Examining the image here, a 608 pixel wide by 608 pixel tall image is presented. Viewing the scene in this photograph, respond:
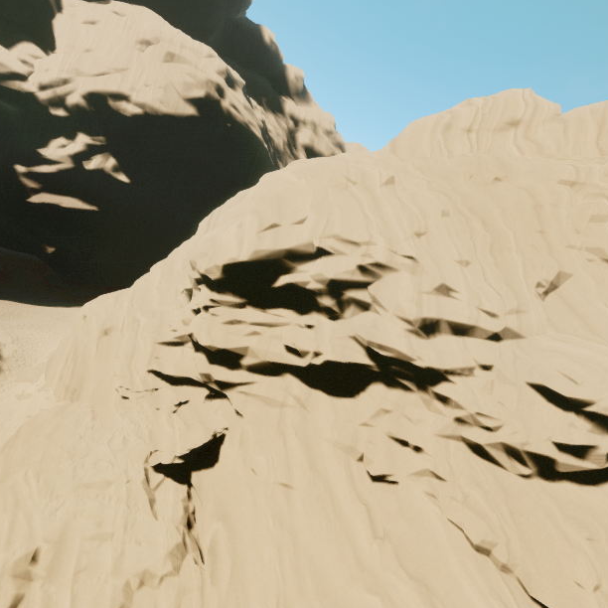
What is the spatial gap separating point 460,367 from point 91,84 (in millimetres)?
53188

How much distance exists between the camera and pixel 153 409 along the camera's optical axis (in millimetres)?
18156

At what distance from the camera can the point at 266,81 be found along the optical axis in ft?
241

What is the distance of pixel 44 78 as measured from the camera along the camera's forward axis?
4021 centimetres

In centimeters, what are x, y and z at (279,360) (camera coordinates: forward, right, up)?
(1625, -125, -285)

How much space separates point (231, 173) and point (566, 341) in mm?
54334

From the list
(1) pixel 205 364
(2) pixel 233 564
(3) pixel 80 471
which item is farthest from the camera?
(1) pixel 205 364

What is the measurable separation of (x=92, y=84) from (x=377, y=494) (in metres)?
54.4

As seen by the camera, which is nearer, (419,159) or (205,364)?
(205,364)

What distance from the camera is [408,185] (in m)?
17.8

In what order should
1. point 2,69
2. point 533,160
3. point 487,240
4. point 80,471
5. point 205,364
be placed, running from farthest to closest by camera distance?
1. point 2,69
2. point 533,160
3. point 205,364
4. point 487,240
5. point 80,471

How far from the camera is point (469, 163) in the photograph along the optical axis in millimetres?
19942

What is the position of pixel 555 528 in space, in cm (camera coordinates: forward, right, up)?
(1159, 906, -806)

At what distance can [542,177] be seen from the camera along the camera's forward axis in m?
18.8

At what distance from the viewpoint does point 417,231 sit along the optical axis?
49.6ft

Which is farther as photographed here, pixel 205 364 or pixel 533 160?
pixel 533 160

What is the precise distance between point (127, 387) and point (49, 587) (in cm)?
1025

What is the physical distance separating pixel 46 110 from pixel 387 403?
55286mm

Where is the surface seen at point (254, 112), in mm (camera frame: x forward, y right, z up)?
(58163, -9120, 35317)

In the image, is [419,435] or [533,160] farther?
[533,160]

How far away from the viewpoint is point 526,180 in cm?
1913

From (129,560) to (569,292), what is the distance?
22143 mm

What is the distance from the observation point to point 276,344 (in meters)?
16.3
